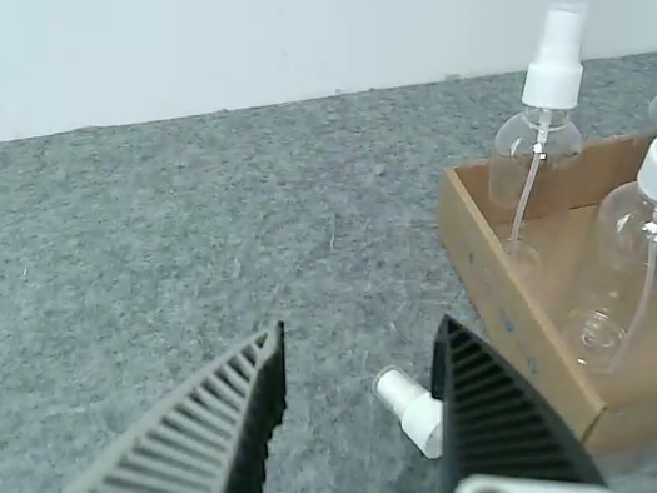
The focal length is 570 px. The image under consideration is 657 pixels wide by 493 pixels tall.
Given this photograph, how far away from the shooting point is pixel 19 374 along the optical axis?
12.57 inches

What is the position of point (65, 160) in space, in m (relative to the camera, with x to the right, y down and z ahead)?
(-0.201, -0.066, 0.440)

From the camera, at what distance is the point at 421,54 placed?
534mm

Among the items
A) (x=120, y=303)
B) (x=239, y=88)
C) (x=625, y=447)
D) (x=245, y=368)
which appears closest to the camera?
(x=245, y=368)

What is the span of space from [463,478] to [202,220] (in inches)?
13.51

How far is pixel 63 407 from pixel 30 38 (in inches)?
12.08

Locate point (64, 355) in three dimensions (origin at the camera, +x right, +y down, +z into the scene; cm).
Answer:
(-15.1, 6.2, 33.0)

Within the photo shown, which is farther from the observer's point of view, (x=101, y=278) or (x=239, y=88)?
(x=239, y=88)

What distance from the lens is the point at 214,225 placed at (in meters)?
0.406

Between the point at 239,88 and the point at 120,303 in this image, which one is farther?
the point at 239,88

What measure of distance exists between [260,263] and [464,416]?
0.288 m

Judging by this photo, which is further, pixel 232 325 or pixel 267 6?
pixel 267 6

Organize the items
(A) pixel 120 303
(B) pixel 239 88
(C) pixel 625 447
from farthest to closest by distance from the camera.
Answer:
1. (B) pixel 239 88
2. (A) pixel 120 303
3. (C) pixel 625 447

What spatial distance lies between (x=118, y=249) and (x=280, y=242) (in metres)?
0.109

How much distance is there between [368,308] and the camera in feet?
1.148

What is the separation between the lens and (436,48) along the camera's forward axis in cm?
53.2

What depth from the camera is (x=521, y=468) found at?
91 millimetres

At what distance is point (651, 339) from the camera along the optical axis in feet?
1.041

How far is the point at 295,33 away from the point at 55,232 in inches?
10.26

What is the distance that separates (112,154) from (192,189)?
76 mm

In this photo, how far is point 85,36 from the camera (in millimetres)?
467

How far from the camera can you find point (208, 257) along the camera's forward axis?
38.7cm

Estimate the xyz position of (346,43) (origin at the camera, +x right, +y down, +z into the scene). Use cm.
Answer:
(1.6, -18.5, 51.5)
